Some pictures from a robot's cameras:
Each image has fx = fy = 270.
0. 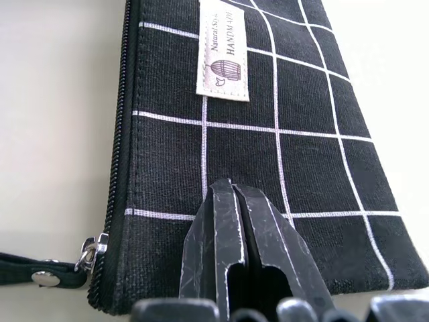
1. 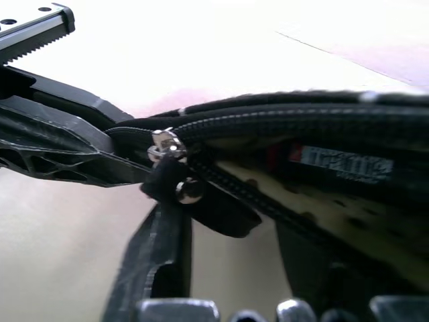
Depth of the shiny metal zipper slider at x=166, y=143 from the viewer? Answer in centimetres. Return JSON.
{"estimate_cm": 7.1}
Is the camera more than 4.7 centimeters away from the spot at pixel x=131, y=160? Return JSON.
{"estimate": true}
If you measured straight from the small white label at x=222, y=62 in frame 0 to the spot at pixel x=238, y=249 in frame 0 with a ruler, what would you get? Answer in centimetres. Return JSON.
{"estimate_cm": 8.9}
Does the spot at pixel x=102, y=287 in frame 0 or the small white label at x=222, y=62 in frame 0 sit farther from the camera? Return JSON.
{"estimate": "small white label at x=222, y=62 in frame 0"}
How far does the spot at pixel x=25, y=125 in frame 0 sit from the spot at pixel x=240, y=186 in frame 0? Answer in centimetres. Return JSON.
{"estimate_cm": 8.6}
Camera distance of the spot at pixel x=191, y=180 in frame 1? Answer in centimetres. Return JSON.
{"estimate_cm": 7.1}
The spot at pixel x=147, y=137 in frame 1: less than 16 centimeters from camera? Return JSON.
{"estimate": true}
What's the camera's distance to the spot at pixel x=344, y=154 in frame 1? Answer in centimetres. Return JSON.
{"estimate_cm": 6.5}
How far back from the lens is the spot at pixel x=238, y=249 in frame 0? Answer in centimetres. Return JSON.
{"estimate_cm": 5.9}
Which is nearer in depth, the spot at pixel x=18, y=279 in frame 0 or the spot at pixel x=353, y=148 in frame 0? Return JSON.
{"estimate": "spot at pixel x=18, y=279 in frame 0"}
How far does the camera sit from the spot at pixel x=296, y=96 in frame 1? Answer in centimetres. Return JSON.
{"estimate_cm": 6.3}
